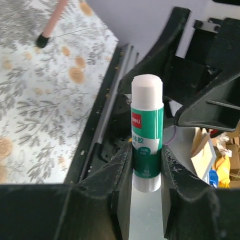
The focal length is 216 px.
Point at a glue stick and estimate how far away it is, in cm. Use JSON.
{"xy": [147, 135], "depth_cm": 12.5}
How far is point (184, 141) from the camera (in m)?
0.82
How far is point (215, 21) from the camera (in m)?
0.23
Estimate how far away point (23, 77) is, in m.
0.37
